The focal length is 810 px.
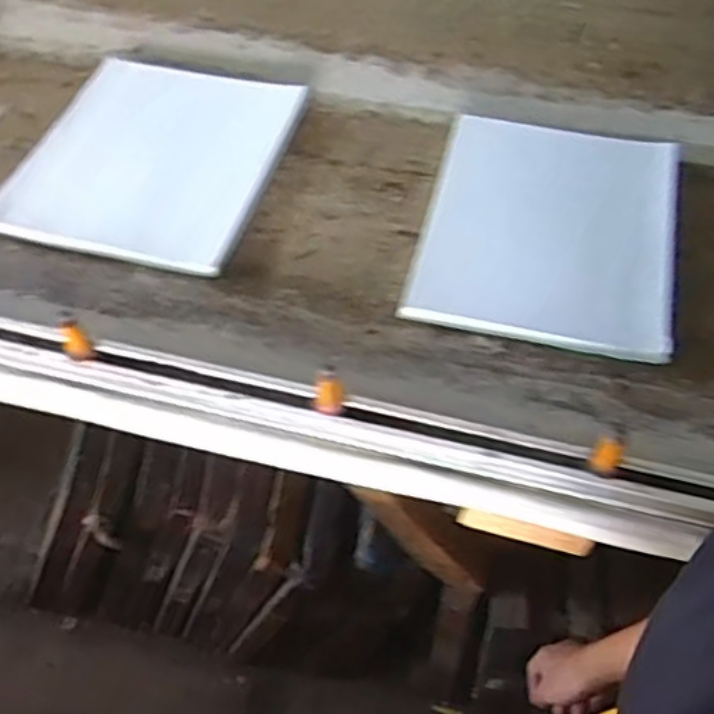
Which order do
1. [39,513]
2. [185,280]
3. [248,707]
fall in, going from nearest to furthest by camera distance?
[185,280] < [248,707] < [39,513]

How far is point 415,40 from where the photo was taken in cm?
91.0

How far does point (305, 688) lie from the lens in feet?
4.273

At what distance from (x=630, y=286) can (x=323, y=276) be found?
0.266 m

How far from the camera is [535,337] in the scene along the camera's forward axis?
2.135 feet

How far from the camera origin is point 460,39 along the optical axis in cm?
91.5

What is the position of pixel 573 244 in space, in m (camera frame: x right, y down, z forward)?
(0.195, -0.101, 0.728)

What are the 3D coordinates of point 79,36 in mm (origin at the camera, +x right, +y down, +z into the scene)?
(-312, -360, 910)

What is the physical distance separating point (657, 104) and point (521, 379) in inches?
16.65

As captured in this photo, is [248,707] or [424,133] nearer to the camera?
[424,133]

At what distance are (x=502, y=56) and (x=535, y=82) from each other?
60 millimetres

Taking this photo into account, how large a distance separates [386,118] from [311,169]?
0.116m

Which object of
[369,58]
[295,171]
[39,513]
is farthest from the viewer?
[39,513]

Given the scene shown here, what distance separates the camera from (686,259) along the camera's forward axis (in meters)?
0.719

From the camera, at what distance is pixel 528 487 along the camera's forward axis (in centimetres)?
56.3

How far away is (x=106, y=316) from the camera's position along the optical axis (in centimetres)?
65.7

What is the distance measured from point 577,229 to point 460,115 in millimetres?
170

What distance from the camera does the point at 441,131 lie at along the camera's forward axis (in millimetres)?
808

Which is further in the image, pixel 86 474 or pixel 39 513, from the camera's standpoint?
pixel 39 513

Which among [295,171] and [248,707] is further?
[248,707]

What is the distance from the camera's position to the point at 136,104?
0.815 meters

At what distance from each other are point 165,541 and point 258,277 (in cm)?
52.7

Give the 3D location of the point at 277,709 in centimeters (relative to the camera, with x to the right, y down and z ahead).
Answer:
(-12.6, 56.2, 128.6)
